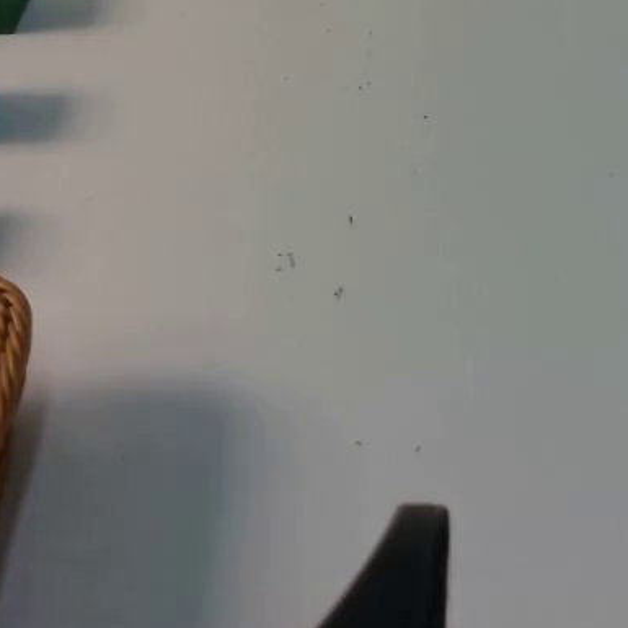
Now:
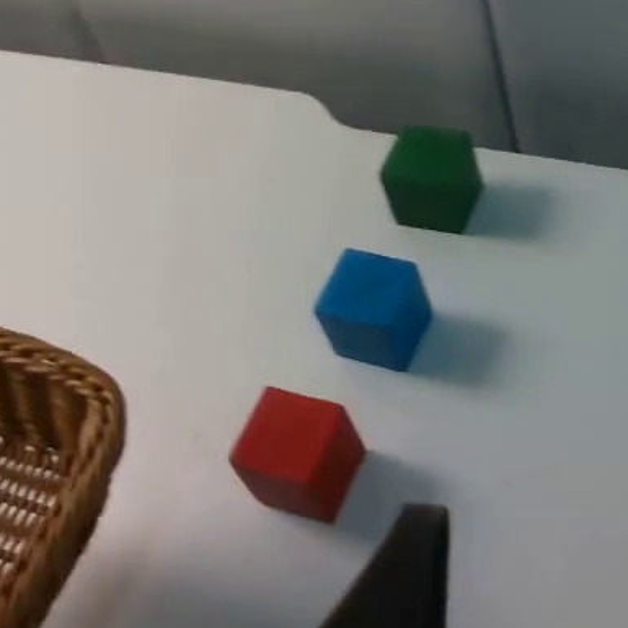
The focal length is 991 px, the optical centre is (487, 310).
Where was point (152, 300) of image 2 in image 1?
out of view
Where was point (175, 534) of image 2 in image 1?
out of view
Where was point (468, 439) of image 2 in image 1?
[45, 180]
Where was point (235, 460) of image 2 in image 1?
out of view
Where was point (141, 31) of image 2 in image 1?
out of view
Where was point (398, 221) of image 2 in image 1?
out of view
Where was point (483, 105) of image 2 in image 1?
out of view
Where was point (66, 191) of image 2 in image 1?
out of view
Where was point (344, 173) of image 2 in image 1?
out of view
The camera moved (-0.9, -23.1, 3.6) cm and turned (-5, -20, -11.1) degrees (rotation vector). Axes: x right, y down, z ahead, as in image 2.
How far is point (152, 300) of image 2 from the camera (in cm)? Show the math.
Same point in image 1: out of view, so can't triangulate
Estimated depth: about 68.7 cm
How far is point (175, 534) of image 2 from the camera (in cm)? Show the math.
Same point in image 1: out of view, so can't triangulate
Estimated depth: about 57.2 cm
